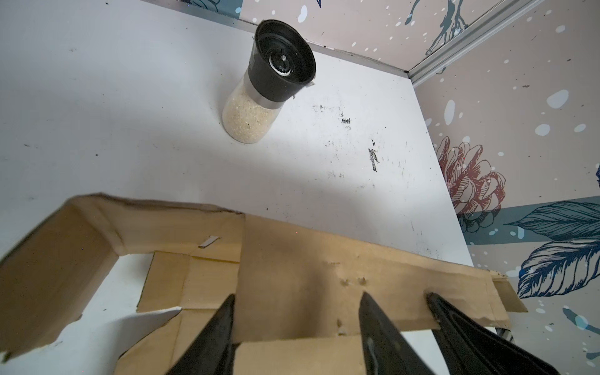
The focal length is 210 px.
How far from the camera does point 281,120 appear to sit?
0.332 metres

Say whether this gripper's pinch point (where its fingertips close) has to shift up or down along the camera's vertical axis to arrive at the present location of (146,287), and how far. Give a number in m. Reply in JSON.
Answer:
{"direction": "down", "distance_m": 0.028}

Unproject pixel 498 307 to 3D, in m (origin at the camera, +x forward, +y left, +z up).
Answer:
(0.209, -0.198, -0.115)

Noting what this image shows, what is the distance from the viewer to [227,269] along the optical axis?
23.8cm

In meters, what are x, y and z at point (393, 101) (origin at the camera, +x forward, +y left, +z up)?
(0.540, -0.242, 0.195)

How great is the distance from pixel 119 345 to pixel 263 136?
0.254 metres

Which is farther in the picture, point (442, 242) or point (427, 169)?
point (427, 169)

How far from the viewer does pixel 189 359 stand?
6.2cm

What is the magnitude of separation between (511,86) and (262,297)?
72.3 centimetres

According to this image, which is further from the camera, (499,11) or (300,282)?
(499,11)

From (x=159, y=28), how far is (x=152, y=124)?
125 millimetres

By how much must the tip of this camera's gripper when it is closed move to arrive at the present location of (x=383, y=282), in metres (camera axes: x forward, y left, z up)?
(0.038, -0.054, -0.008)

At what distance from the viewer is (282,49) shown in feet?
0.656

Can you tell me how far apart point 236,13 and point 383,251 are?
1.352 feet

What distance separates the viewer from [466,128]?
0.590m

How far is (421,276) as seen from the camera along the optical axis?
158 millimetres

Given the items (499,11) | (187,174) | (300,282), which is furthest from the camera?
(499,11)

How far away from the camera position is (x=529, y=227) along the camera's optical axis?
0.511m

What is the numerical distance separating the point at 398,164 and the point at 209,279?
0.433 meters

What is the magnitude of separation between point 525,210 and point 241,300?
718 mm

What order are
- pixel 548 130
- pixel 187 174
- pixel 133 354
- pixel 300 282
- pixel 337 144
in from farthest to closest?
pixel 548 130 → pixel 337 144 → pixel 187 174 → pixel 133 354 → pixel 300 282

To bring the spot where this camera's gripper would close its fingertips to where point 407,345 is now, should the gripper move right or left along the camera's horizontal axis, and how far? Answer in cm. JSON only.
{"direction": "right", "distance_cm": 3.5}

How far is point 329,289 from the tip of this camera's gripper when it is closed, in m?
0.022

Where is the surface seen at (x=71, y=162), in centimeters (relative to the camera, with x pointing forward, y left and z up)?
(19.2, 20.7, 1.7)

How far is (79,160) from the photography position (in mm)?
195

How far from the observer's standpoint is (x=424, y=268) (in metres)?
0.164
